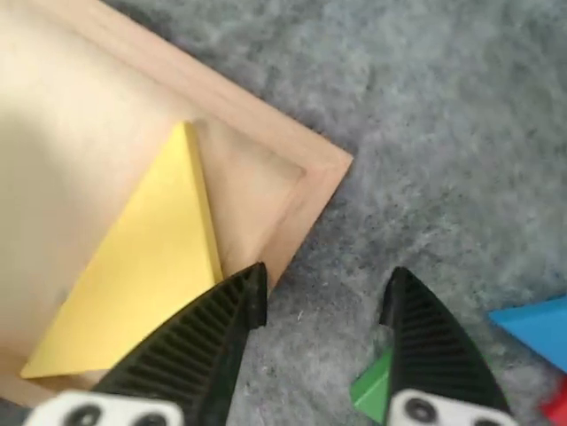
Query: How far away from the viewer does the tray at (314, 169) sit? A rough figure will do.
Result: around 0.12m
Query: Which is nearer in depth, the spot at (482, 25) or the spot at (451, 292)?
Result: the spot at (482, 25)
Query: The spot at (441, 272) is less than 0.2m from camera, true? Reply YES or NO.
Result: YES
Query: Find the distance between the spot at (281, 63) and the camera. A rough figure will do.
Result: around 0.12m
Query: What is the distance between the camera and the spot at (368, 302)? A rough figure will do.
Result: around 0.14m
Query: Please report the distance between the lens and the spot at (198, 146). A rough figure will do.
Result: around 0.12m
Query: Estimate how far from the lens the spot at (160, 180) is. A rough figure will do.
Result: around 0.12m
